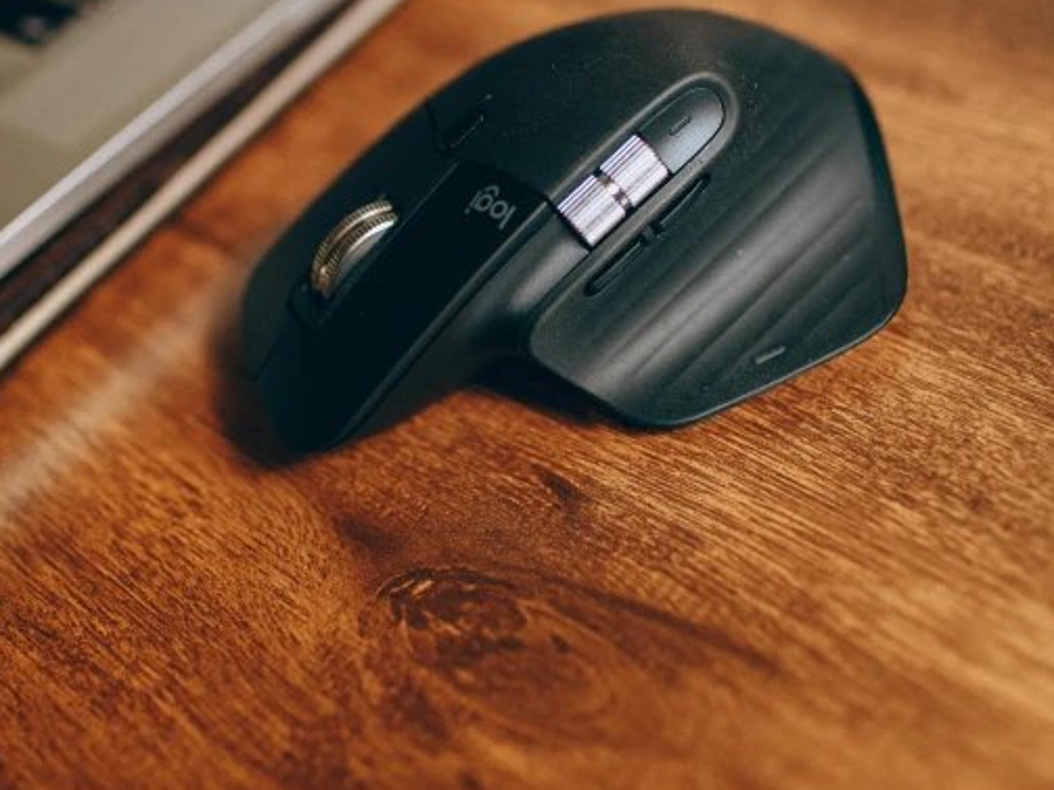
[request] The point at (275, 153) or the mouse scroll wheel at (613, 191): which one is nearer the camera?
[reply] The mouse scroll wheel at (613, 191)
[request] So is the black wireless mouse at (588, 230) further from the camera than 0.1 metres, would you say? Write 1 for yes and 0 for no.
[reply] 1
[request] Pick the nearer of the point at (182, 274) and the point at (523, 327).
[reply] The point at (523, 327)
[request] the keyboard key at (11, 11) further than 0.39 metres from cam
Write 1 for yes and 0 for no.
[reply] 0
